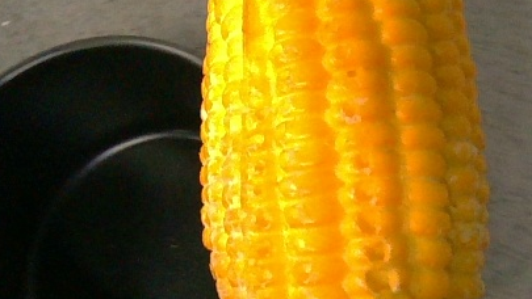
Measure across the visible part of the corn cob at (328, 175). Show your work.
True span ≈ 4.5 cm
Opposite edges: (201, 175), (486, 175)
Apparent span = 486 - 201 = 285 px
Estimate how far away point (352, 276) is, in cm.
6.8
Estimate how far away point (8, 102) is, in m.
0.235
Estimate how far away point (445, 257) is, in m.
0.070
